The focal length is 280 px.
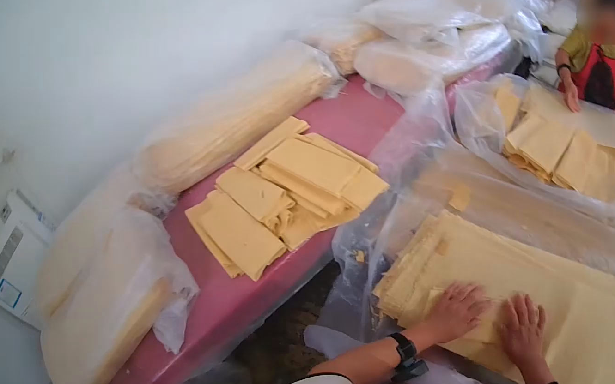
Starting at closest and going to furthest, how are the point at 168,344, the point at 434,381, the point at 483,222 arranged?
the point at 434,381, the point at 168,344, the point at 483,222

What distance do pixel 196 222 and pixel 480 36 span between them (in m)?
1.210

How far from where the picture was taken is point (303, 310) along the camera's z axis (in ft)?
3.860

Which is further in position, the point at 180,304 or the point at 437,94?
the point at 437,94

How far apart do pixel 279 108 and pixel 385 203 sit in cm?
46.6

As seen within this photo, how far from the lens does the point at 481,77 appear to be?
2.991ft

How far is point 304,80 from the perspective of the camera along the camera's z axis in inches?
36.42

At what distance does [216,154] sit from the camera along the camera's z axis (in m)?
0.888

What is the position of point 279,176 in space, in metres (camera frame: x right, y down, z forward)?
(-0.073, -0.041, 0.741)

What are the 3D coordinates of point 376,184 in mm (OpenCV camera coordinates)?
(161, -16, 653)

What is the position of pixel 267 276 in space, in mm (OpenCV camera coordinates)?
(-98, 198, 641)

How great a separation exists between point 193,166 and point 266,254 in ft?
1.332

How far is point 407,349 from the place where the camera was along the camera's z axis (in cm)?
44.1

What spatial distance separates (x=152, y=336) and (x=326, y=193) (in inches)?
24.38

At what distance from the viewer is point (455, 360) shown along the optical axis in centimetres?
49.7

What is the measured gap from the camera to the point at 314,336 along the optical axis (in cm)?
67.3

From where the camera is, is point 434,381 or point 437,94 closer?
point 434,381

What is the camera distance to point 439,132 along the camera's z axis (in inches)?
27.76

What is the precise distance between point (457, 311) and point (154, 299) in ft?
2.229

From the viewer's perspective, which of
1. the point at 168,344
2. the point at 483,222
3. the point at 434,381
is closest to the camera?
the point at 434,381

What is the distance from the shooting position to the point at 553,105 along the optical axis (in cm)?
76.7

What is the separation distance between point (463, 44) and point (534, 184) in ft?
1.905
